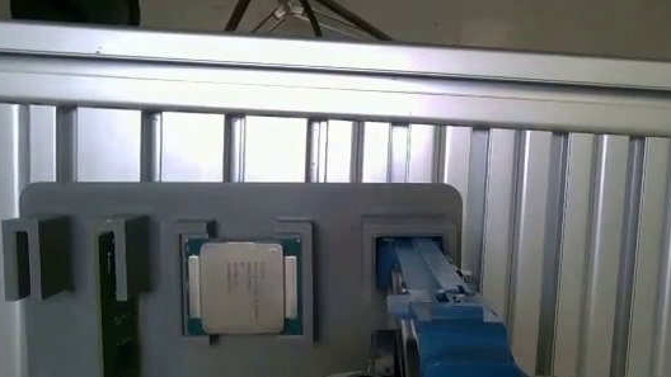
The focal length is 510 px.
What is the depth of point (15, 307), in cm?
24.0
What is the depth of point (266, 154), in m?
0.249
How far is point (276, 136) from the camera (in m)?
0.249
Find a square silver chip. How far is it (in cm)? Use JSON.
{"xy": [240, 272], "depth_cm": 22.8}
